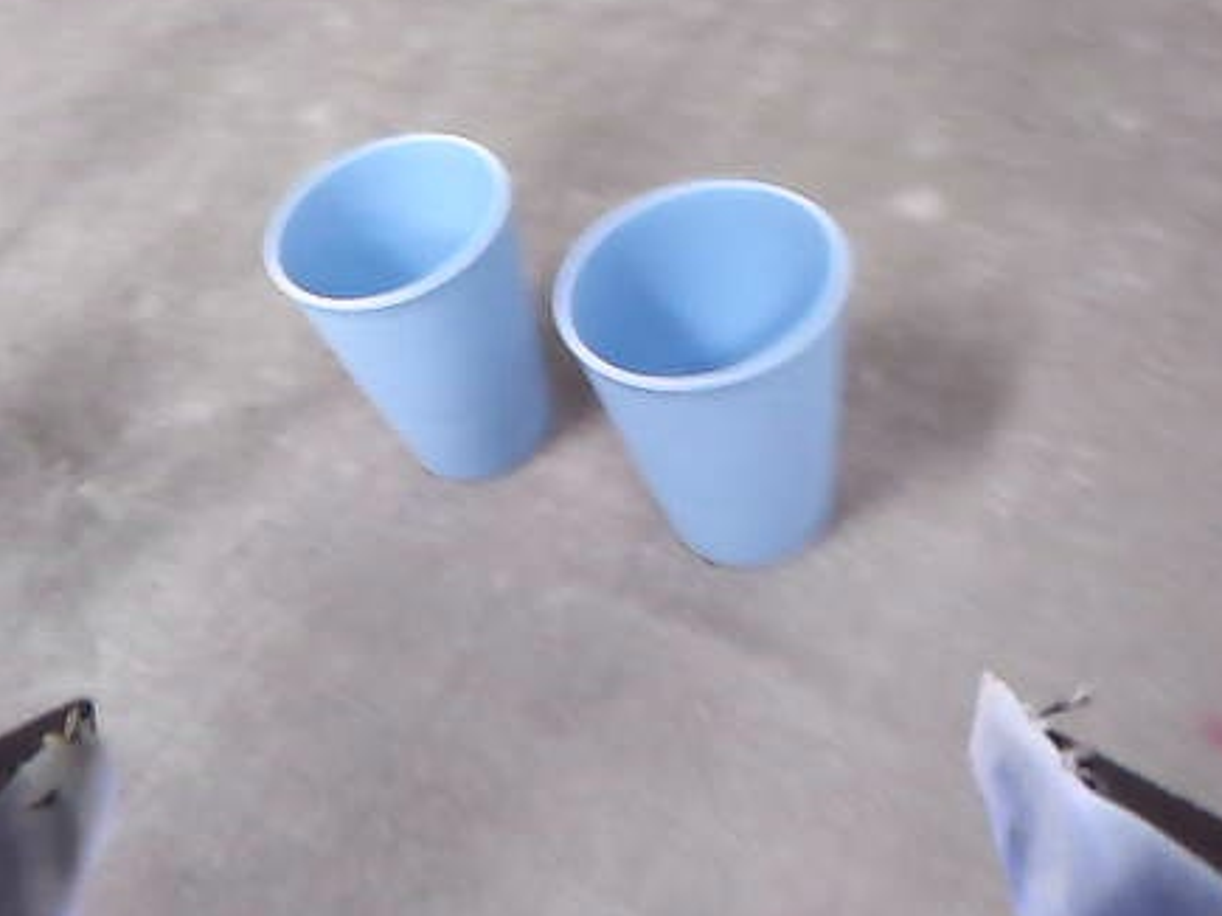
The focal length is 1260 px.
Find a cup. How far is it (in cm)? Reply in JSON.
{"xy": [394, 245], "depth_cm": 45.6}
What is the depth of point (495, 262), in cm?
40.4
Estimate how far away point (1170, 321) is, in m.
0.44
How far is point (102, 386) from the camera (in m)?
0.57
